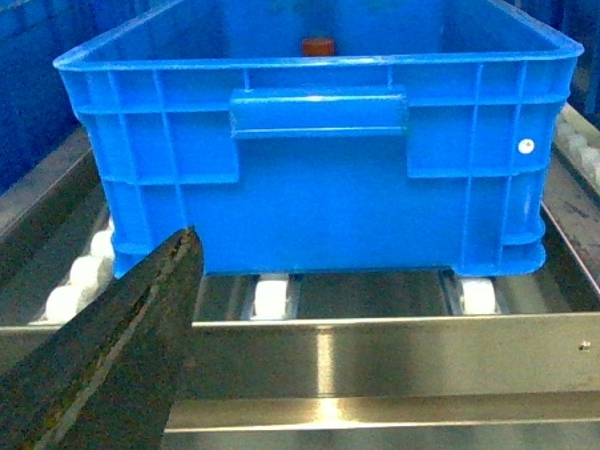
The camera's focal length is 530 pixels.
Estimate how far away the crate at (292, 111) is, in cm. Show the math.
Real size ~ 29.5 cm
Opposite edges: (75, 111), (559, 111)
Size in the image = 559 - 75 = 484 px
Distance from the camera = focal length * real size / size in the image = 530 * 29.5 / 484 = 32.3 cm
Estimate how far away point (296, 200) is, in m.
0.343
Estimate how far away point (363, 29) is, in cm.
71.4
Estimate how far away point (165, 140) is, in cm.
32.3
